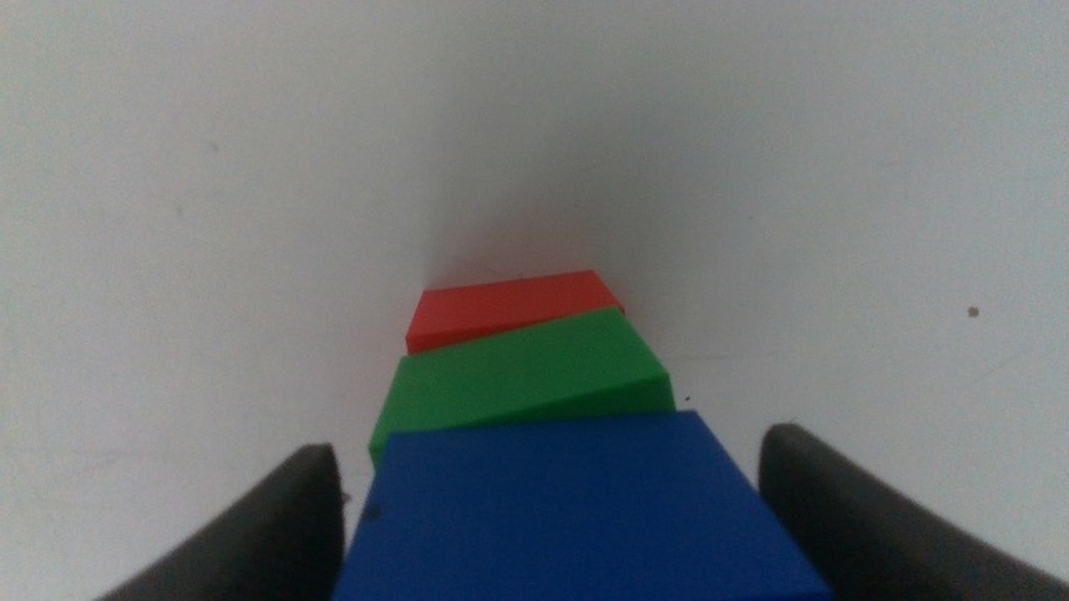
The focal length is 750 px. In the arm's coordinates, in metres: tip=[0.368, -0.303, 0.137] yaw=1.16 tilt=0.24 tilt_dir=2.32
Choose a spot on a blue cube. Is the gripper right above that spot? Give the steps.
Blue cube: at (568, 511)
Spot straight below the gripper: (566, 485)
Gap right in the picture ≈ -0.002 m
Gap up in the picture ≈ 0.006 m, after correcting for the viewing angle (in raw pixels, the point is below the landing spot)
Picture right, in the arm's axes = (cos(yaw), sin(yaw)) = (cos(1.16), sin(1.16)) = (0.399, 0.917)
Picture up, in the arm's axes = (-sin(yaw), cos(yaw)) = (-0.917, 0.399)
Move = gap right * picture right + gap up * picture up = -0.002 * (0.399, 0.917) + 0.006 * (-0.917, 0.399) = (-0.006, 0.001) m
New position = tip + move = (0.368, -0.303) + (-0.006, 0.001) = (0.362, -0.302) m
Length of the move = sqrt((-0.006)^2 + 0.001^2) = 0.006 m
Lined up (within 0.02 m)? 0.006 < 0.02, so yes
